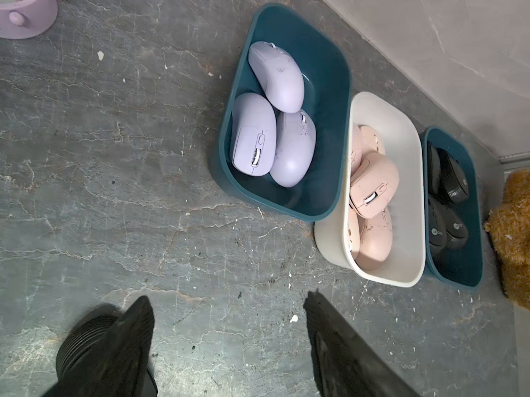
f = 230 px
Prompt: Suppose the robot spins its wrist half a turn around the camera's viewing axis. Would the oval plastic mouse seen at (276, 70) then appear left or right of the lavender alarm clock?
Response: Left.

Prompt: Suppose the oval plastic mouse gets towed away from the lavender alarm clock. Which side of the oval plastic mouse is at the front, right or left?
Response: Right.

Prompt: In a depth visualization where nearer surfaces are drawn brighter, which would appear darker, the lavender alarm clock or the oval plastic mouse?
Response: The oval plastic mouse.

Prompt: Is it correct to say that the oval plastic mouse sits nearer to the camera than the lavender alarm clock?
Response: No.

